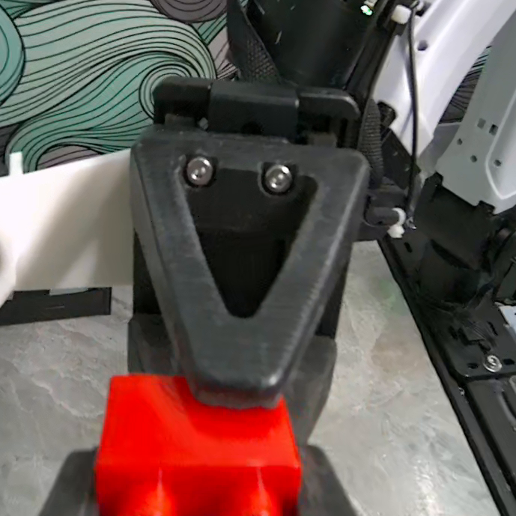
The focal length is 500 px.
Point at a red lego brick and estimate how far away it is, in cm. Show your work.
Pixel: (200, 471)
Endpoints: (98, 500), (296, 500)
Apparent size = 296 - 98 = 198 px
True size ≈ 3.0 cm
Depth = focal length × true size / apparent size = 500 × 3.0 / 198 = 7.6 cm
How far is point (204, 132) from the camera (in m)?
0.156
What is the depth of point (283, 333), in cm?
9.6
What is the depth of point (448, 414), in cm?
46.1
